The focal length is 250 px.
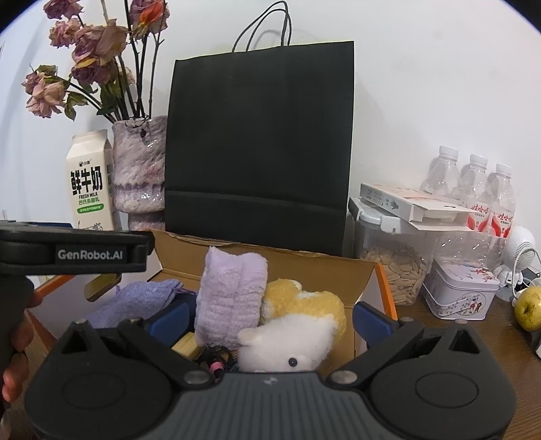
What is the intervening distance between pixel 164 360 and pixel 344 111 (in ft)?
0.878

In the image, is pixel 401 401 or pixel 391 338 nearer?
pixel 401 401

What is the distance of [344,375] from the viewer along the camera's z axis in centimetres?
5.8

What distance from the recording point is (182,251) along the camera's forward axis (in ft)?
1.136

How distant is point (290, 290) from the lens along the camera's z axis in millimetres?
245

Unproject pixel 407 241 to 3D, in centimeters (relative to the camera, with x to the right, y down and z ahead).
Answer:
(16.6, -0.3, 27.6)

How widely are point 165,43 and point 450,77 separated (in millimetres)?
528

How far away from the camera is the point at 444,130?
12.08 inches

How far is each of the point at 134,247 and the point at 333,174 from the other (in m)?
0.215

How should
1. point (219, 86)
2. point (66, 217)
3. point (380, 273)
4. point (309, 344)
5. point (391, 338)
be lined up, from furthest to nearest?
point (66, 217), point (219, 86), point (380, 273), point (309, 344), point (391, 338)

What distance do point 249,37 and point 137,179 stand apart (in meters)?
0.304

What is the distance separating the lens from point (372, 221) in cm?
26.8

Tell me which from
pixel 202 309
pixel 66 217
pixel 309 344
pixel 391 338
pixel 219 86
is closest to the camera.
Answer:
pixel 391 338

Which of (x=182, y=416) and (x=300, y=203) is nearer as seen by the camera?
(x=182, y=416)

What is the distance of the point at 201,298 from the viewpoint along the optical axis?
0.206 meters

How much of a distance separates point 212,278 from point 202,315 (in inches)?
1.40

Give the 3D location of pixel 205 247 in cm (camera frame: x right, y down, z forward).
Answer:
(-9.0, 0.4, 33.2)

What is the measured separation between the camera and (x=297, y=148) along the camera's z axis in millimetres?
271

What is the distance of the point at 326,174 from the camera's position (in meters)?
0.269

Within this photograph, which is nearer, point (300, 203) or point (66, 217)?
point (300, 203)

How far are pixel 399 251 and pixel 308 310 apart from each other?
0.154 m

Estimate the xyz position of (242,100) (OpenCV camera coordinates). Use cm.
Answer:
(-3.6, -17.7, 27.3)

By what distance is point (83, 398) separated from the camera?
0.123 ft
